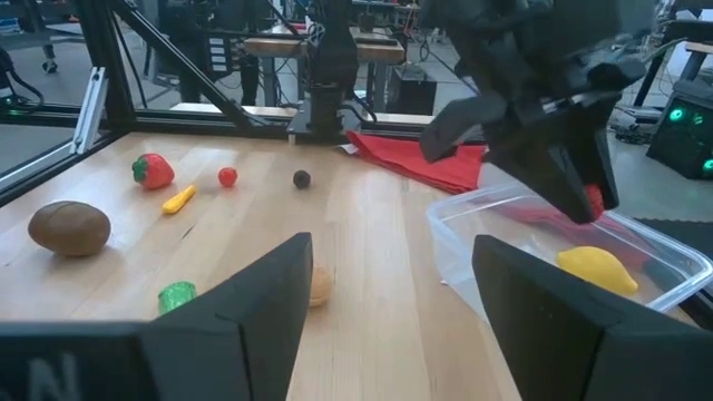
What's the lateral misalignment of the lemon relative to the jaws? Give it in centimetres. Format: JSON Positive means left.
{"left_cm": -19.6}
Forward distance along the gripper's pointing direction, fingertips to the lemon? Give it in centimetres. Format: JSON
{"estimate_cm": 18.2}
